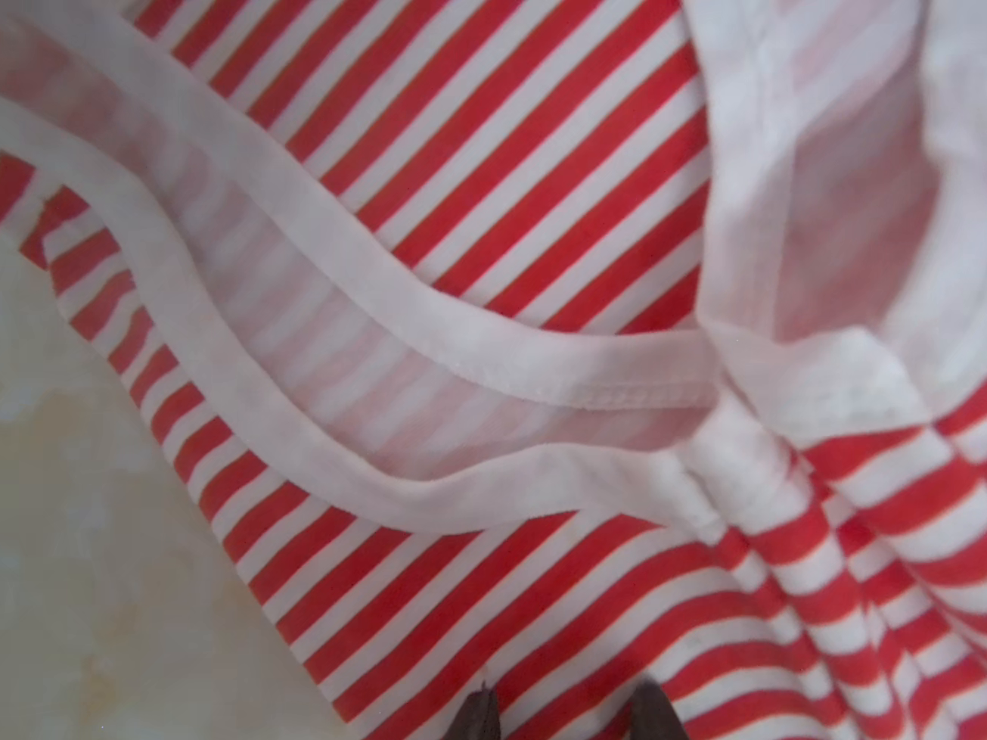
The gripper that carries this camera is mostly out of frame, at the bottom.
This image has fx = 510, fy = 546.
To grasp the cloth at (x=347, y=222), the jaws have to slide left.
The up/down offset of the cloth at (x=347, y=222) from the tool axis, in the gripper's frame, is 79 millimetres up.
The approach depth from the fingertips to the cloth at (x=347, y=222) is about 35 millimetres.
